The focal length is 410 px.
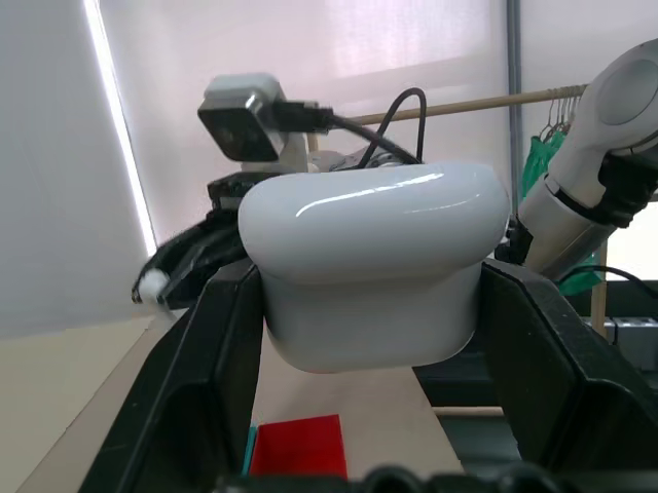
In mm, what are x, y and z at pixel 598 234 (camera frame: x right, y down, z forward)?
(201, -10, 299)

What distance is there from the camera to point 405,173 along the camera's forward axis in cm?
8.0

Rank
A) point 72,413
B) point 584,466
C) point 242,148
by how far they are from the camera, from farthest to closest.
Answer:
point 72,413
point 242,148
point 584,466

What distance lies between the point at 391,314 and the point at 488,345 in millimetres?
24

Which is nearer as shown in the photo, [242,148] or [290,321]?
[290,321]

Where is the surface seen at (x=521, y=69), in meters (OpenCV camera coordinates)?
(0.498, -0.464, 1.036)

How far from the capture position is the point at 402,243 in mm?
75

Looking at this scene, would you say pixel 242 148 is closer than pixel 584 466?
No

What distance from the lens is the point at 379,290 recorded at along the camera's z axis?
0.291 feet

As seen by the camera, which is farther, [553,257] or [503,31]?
[503,31]

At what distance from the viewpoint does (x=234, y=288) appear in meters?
0.083

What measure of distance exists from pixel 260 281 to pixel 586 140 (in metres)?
0.278

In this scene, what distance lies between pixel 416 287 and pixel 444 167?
26 mm

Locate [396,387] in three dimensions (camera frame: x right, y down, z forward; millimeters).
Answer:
(65, 136, 391)

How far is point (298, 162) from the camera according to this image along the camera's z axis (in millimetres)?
238

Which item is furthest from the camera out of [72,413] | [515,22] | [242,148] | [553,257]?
[515,22]

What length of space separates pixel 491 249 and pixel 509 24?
1181mm

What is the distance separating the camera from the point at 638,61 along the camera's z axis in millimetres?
243

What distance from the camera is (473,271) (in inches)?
3.50

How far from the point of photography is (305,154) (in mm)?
243

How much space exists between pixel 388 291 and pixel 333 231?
0.071 ft

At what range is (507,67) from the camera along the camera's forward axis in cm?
104.4

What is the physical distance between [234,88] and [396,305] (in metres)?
0.161
